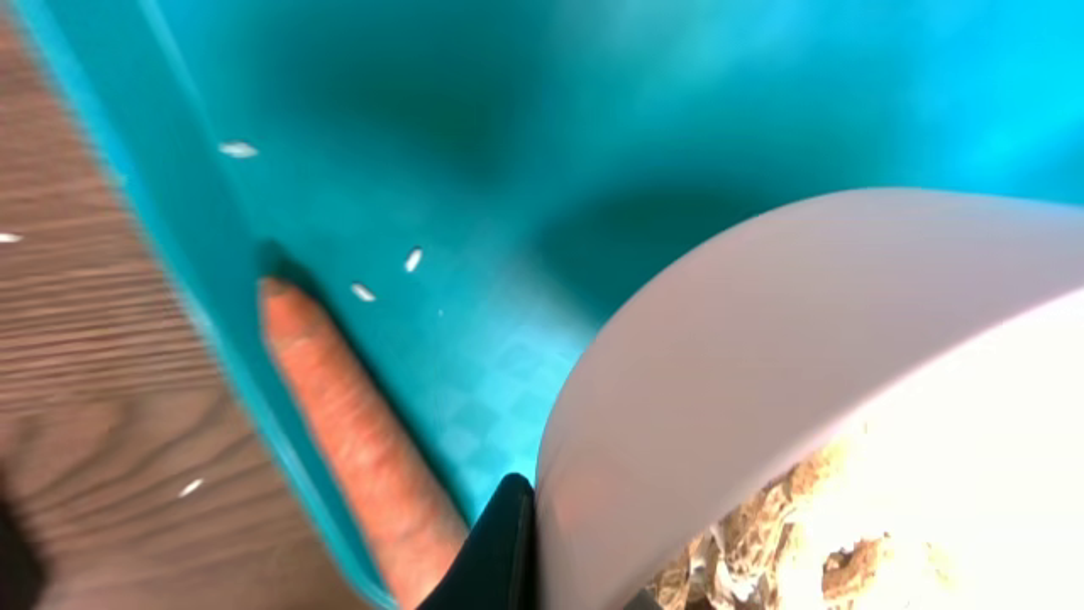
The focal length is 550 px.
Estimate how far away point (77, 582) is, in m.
0.199
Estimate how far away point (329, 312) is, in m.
0.144
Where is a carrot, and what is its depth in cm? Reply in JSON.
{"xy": [409, 517], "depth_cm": 15.6}
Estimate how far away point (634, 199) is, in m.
0.134
